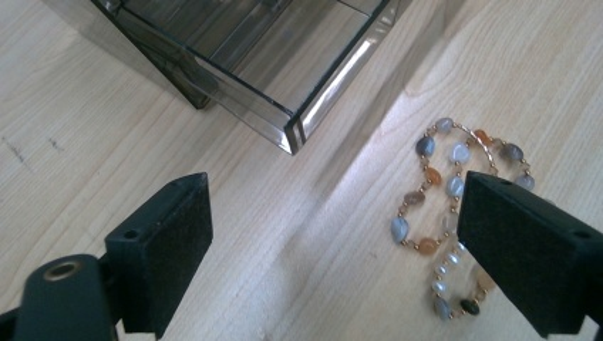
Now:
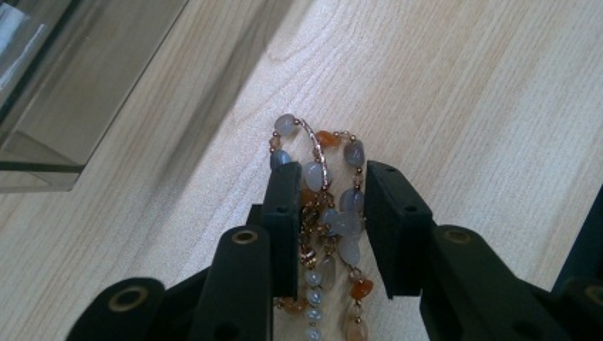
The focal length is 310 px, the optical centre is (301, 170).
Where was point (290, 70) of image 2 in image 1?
[422, 102]
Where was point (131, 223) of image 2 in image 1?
[302, 198]
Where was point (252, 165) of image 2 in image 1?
[393, 164]
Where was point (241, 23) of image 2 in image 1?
[386, 72]
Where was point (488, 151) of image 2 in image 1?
[586, 164]
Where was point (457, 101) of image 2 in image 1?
[555, 127]
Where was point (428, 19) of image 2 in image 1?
[527, 71]
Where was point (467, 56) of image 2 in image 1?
[561, 96]
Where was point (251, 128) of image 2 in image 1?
[392, 139]
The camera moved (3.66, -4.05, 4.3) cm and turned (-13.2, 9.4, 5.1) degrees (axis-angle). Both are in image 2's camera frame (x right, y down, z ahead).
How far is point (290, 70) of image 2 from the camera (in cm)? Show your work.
In image 1: (422, 102)
Lens distortion: small
Corrected for the turn = (422, 102) rotated by (13.2, -9.4, -5.1) degrees = (364, 18)
Parallax in x = 364 - 290 = 74 px
Pixels from centre = 364 - 301 = 63 px
Depth = (focal length * move right - pixels from centre * move ahead) / parallax = (310 * 3.66 - 63 * 4.3) / 74 = (1134.6 - 270.9) / 74 = 863.7 / 74 = 11.7 cm
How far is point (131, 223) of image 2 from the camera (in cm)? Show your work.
In image 1: (302, 198)
Lens distortion: small
Corrected for the turn = (302, 198) rotated by (13.2, -9.4, -5.1) degrees = (250, 128)
Parallax in x = 250 - 131 = 119 px
Pixels from centre = 250 - 301 = -51 px
Depth = (focal length * move right - pixels from centre * move ahead) / parallax = (310 * 3.66 - (-51) * 4.3) / 119 = (1134.6 - (-219.3)) / 119 = 1353.9 / 119 = 11.4 cm
